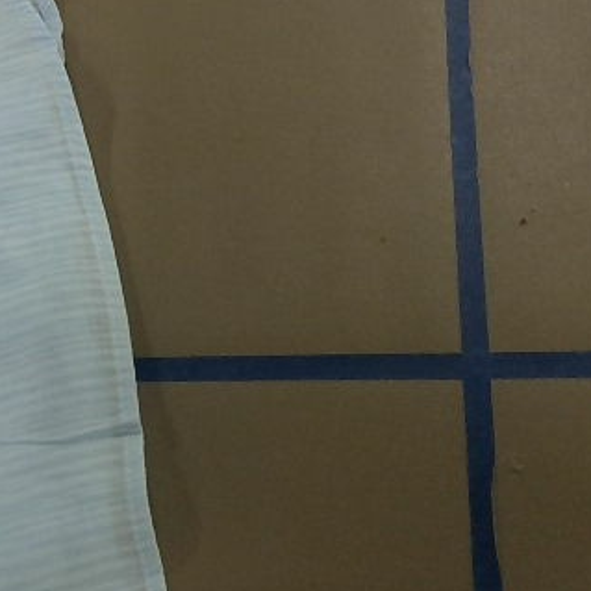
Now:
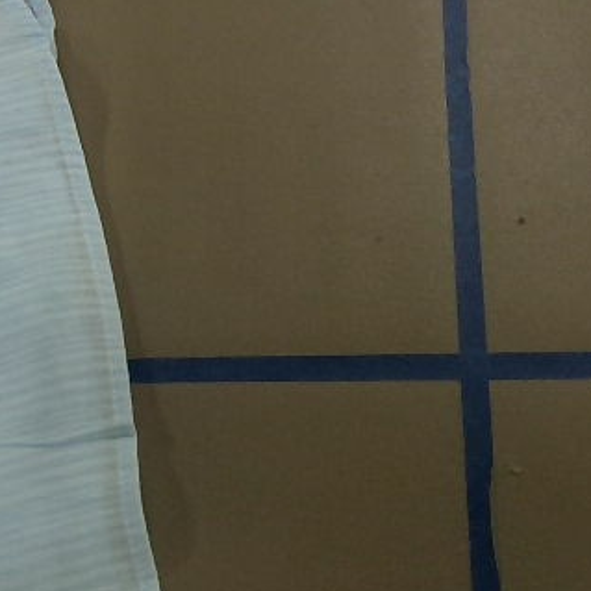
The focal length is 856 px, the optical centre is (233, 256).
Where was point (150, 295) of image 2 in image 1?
[157, 295]
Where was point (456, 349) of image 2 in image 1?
[458, 348]
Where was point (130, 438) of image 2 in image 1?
[136, 435]
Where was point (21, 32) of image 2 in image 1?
[29, 35]
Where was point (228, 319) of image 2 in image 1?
[233, 319]
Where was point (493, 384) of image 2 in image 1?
[495, 383]
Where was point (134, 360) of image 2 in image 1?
[140, 359]
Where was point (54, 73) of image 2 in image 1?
[62, 75]
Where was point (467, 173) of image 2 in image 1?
[470, 175]
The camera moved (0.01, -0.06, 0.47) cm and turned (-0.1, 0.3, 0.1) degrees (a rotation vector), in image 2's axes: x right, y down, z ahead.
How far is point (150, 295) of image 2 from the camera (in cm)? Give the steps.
Same point in image 1: (157, 295)
Lens distortion: small
With the camera's turn undone = (157, 295) rotated by (0.1, -0.3, -0.1) degrees = (153, 294)
Disparity in x = 153 − 150 = 3 px, too small to triangulate
Estimated depth ≈ 35.2 cm
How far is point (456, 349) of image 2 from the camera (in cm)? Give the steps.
Same point in image 1: (458, 348)
Lens distortion: small
With the camera's turn undone = (458, 348) rotated by (0.1, -0.3, -0.1) degrees = (453, 346)
Disparity in x = 453 − 456 = -3 px, too small to triangulate
Estimated depth ≈ 32.0 cm
